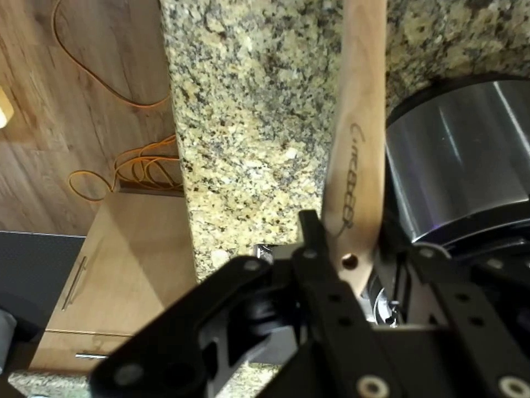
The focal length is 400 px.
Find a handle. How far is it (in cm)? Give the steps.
Position in the image: (352, 202)
Edges: (333, 143), (384, 148)
Apparent size = √((384 − 333)² + (148 − 143)²) = 51 px
Actual size ≈ 1.9 cm
Depth = focal length × actual size ÷ apparent size = 400 × 1.9 ÷ 51 = 14.9 cm
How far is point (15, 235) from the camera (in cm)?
212.9
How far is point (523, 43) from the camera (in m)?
0.37
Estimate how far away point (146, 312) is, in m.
1.33
